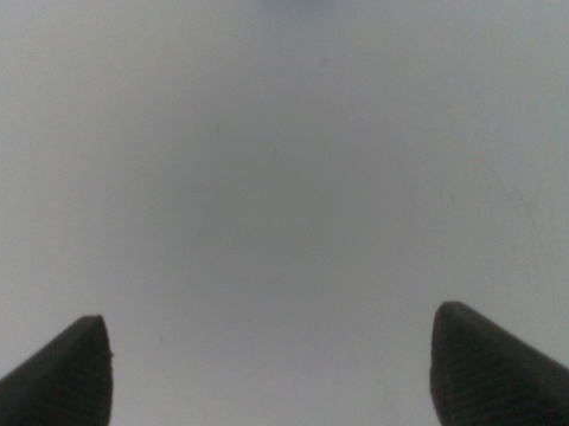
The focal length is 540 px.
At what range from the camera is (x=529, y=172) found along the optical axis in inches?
11.77

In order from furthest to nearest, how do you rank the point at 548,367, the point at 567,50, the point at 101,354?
the point at 567,50 → the point at 101,354 → the point at 548,367

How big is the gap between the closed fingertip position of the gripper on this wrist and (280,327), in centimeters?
19.0

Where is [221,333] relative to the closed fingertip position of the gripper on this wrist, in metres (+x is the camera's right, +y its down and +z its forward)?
(-0.034, 0.038, 0.189)

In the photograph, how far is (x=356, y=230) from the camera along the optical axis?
30.4 cm

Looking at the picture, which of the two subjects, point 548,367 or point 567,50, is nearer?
point 548,367

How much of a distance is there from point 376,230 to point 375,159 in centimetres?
4.0

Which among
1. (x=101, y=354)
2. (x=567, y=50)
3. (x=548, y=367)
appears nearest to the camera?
(x=548, y=367)

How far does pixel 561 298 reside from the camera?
300 mm

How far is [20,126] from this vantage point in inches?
12.40

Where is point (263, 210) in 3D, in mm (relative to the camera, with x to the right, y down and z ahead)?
(-12, -2, 307)

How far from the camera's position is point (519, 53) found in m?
0.299

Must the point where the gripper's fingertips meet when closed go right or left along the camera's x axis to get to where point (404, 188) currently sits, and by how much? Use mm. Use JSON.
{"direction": "right", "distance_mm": 69}

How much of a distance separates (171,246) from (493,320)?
0.606 ft

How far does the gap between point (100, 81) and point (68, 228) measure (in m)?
0.090

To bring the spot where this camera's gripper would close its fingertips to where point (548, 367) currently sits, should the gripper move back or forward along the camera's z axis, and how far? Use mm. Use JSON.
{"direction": "back", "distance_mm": 29}

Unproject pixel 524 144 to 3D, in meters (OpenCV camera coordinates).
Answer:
(0.130, -0.037, 0.299)

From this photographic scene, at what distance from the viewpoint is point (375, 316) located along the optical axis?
30.3cm

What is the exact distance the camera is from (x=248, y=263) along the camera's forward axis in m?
0.307

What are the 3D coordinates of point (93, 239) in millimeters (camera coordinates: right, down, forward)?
(-113, 16, 313)

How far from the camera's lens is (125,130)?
1.023 feet

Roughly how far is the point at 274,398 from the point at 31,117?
218mm

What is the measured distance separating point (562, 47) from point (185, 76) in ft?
0.680

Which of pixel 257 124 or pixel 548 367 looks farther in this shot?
pixel 257 124

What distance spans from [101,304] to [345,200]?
15.5 cm

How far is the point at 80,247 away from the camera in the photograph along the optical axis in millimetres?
313
